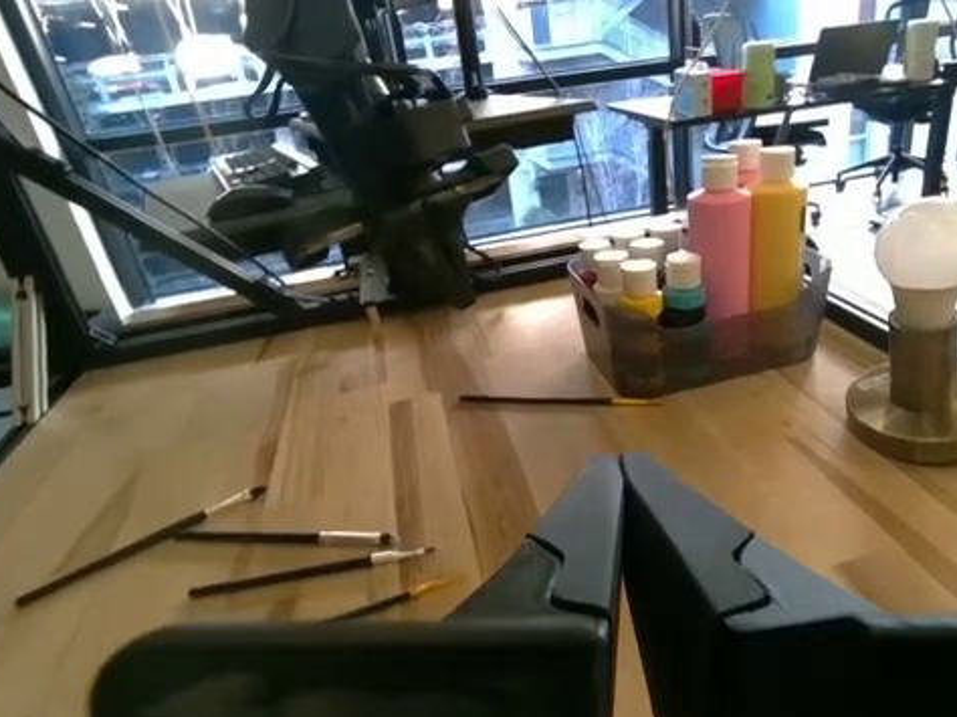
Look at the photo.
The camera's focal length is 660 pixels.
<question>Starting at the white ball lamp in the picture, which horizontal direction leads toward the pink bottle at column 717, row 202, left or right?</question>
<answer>left</answer>
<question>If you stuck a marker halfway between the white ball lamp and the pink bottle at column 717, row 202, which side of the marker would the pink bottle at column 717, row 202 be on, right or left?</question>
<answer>left</answer>
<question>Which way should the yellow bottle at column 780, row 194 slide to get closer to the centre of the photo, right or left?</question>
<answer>left</answer>
